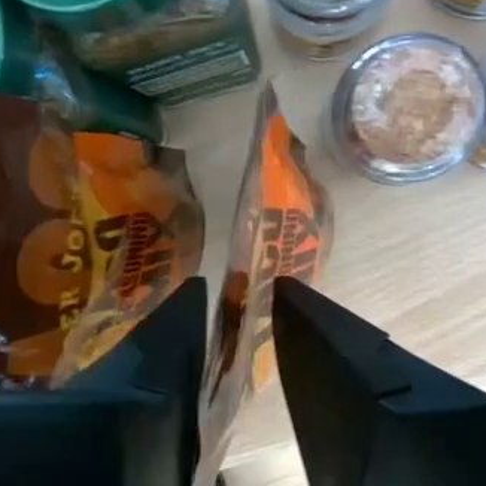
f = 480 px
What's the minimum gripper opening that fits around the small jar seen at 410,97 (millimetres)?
38 mm

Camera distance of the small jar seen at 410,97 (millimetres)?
120 mm

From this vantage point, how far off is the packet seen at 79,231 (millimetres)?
101 mm

